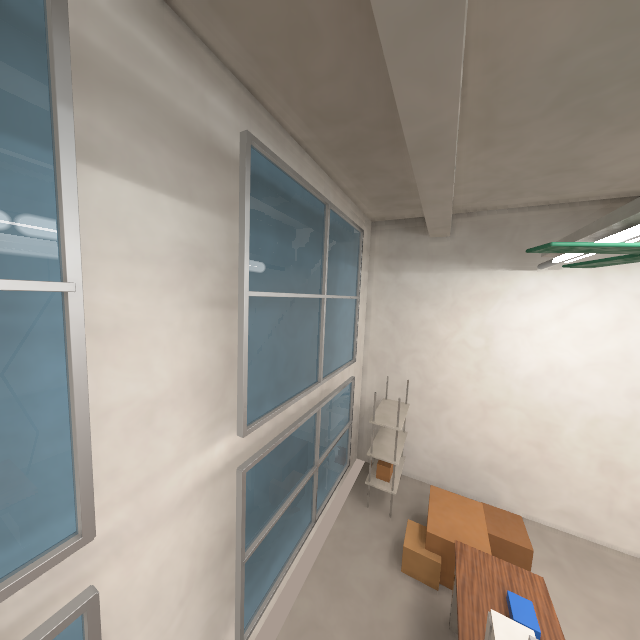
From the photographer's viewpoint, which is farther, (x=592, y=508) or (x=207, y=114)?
(x=592, y=508)

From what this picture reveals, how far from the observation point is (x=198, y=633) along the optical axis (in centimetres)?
146.9

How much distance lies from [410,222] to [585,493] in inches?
159.18

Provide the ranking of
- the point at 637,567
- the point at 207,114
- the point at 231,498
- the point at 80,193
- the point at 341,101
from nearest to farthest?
the point at 80,193 → the point at 207,114 → the point at 341,101 → the point at 231,498 → the point at 637,567

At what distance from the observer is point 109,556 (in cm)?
101.6

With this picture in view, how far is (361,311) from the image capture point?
381.1 centimetres

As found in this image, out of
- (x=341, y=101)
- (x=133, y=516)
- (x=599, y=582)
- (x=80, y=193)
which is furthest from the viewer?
(x=599, y=582)

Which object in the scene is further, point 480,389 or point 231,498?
point 480,389

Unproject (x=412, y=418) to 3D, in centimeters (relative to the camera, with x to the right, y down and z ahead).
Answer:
(143.6, 153.0, 380.4)

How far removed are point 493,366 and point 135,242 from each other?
12.930ft

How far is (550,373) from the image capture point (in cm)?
301.7

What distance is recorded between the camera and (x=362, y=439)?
13.804ft

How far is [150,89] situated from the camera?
100.5 centimetres

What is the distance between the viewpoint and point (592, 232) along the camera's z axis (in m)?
1.589

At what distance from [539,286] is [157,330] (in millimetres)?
3947

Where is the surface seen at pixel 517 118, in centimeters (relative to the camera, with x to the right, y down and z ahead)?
(127.8, -130.4, 158.6)

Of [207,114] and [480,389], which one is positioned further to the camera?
[480,389]

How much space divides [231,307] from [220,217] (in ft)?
1.670

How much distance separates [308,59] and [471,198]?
2418 mm

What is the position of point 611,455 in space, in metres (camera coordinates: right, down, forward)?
(3.357, 1.560, 2.821)

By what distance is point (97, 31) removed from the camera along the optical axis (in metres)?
0.848

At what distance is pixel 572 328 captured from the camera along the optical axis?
2.897 metres

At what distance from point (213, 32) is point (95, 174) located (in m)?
0.912
